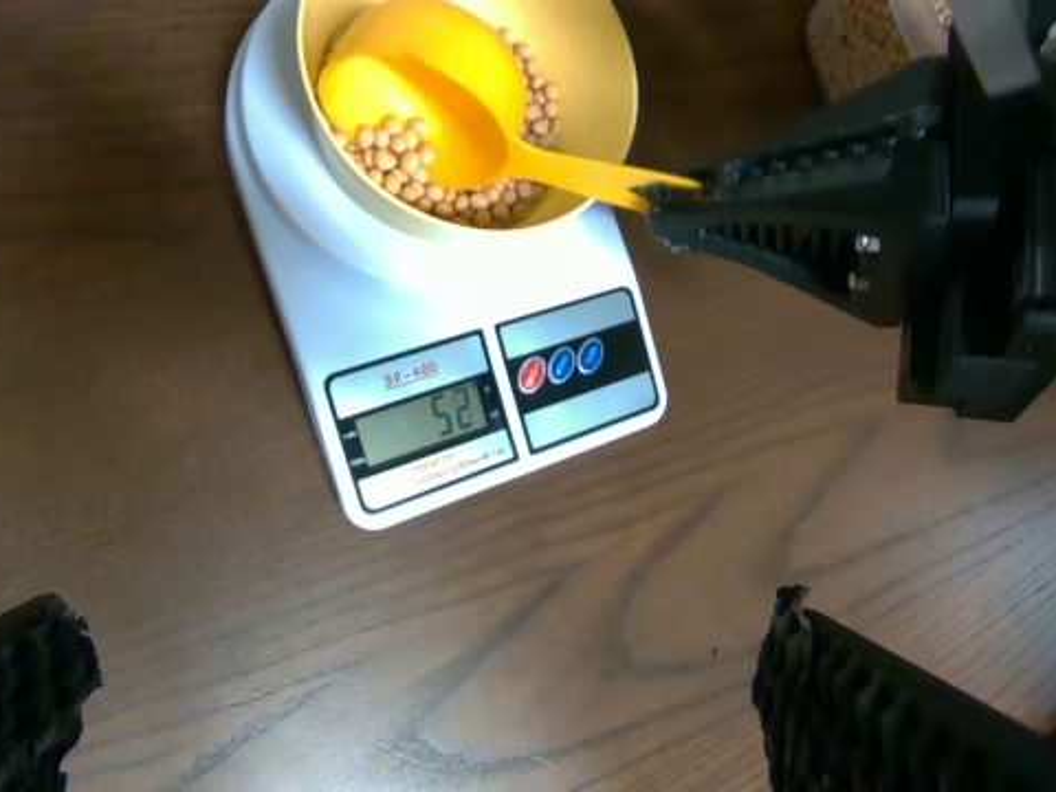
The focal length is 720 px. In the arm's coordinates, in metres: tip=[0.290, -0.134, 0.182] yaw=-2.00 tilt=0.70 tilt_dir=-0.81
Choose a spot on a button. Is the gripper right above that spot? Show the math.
Button: at (592, 350)
Where the gripper would land: (280, 571)
Offset right in the picture ≈ 0.124 m
Offset up in the picture ≈ 0.092 m
Picture right, in the arm's axes = (cos(yaw), sin(yaw)) = (cos(-2.00), sin(-2.00)) = (-0.416, -0.909)
Picture up, in the arm's axes = (-sin(yaw), cos(yaw)) = (0.909, -0.416)
Move = offset right * picture right + offset up * picture up = 0.124 * (-0.416, -0.909) + 0.092 * (0.909, -0.416) = (0.032, -0.151) m
Target = tip + move = (0.290, -0.134) + (0.032, -0.151) = (0.322, -0.285) m
Distance to move = sqrt(0.032^2 + (-0.151)^2) = 0.154 m
Lined up (within 0.02 m)? 0.154 >= 0.02, so no
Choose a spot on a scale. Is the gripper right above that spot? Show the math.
Scale: at (476, 359)
Where the gripper would land: (280, 571)
Offset right in the picture ≈ 0.070 m
Offset up in the picture ≈ 0.084 m
Picture right, in the arm's axes = (cos(yaw), sin(yaw)) = (cos(-2.00), sin(-2.00)) = (-0.416, -0.909)
Picture up, in the arm's axes = (-sin(yaw), cos(yaw)) = (0.909, -0.416)
Move = offset right * picture right + offset up * picture up = 0.070 * (-0.416, -0.909) + 0.084 * (0.909, -0.416) = (0.047, -0.099) m
Target = tip + move = (0.290, -0.134) + (0.047, -0.099) = (0.337, -0.233) m
Distance to move = sqrt(0.047^2 + (-0.099)^2) = 0.110 m
Lined up (within 0.02 m)? 0.110 >= 0.02, so no
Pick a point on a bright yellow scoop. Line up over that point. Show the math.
Bright yellow scoop: at (421, 64)
Where the gripper would land: (280, 571)
Offset right in the picture ≈ 0.023 m
Offset up in the picture ≈ 0.152 m
Picture right, in the arm's axes = (cos(yaw), sin(yaw)) = (cos(-2.00), sin(-2.00)) = (-0.416, -0.909)
Picture up, in the arm's axes = (-sin(yaw), cos(yaw)) = (0.909, -0.416)
Move = offset right * picture right + offset up * picture up = 0.023 * (-0.416, -0.909) + 0.152 * (0.909, -0.416) = (0.129, -0.084) m
Target = tip + move = (0.290, -0.134) + (0.129, -0.084) = (0.419, -0.218) m
Distance to move = sqrt(0.129^2 + (-0.084)^2) = 0.154 m
Lined up to begin with (within 0.02 m)? 0.154 >= 0.02, so no
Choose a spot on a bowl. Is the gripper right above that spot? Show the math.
Bowl: at (597, 100)
Where the gripper would land: (280, 571)
Offset right in the picture ≈ 0.100 m
Offset up in the picture ≈ 0.174 m
Picture right, in the arm's axes = (cos(yaw), sin(yaw)) = (cos(-2.00), sin(-2.00)) = (-0.416, -0.909)
Picture up, in the arm's axes = (-sin(yaw), cos(yaw)) = (0.909, -0.416)
Move = offset right * picture right + offset up * picture up = 0.100 * (-0.416, -0.909) + 0.174 * (0.909, -0.416) = (0.117, -0.163) m
Target = tip + move = (0.290, -0.134) + (0.117, -0.163) = (0.407, -0.297) m
Distance to move = sqrt(0.117^2 + (-0.163)^2) = 0.201 m
Lined up (within 0.02 m)? 0.201 >= 0.02, so no
